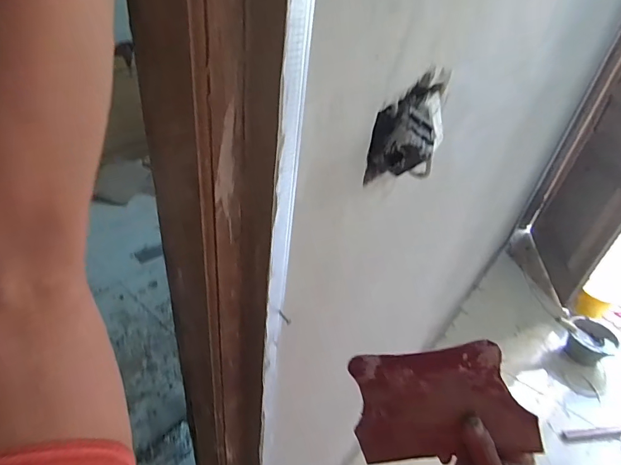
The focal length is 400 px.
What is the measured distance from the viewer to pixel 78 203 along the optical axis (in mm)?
168

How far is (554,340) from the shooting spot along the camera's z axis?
2176 millimetres

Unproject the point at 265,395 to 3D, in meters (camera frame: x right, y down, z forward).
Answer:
(-0.063, 0.228, 0.560)

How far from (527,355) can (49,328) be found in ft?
7.310

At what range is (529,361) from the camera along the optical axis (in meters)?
1.969

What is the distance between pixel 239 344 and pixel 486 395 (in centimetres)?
28.5

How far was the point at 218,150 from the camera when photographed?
13.29 inches

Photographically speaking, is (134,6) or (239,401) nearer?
(134,6)

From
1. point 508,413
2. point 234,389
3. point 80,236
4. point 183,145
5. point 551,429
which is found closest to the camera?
point 80,236

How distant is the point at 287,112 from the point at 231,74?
5.4 cm

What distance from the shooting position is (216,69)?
0.299 m

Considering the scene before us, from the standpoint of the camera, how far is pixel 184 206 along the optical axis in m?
0.394

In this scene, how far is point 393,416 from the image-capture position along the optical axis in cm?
41.5

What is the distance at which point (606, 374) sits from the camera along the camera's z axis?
6.405ft

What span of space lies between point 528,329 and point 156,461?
1792 millimetres

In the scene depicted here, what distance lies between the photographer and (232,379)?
21.20 inches

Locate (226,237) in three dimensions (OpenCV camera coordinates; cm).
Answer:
(-8.5, 0.5, 40.0)

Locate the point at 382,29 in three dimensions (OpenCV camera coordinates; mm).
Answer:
(73, -207, 404)

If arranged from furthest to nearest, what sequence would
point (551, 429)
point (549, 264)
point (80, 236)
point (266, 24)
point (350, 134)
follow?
point (549, 264) > point (551, 429) > point (350, 134) > point (266, 24) > point (80, 236)

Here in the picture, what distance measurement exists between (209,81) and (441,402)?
361 mm

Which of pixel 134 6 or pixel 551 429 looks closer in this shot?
pixel 134 6

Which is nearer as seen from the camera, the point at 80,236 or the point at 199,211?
the point at 80,236

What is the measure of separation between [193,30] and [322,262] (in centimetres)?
35.8
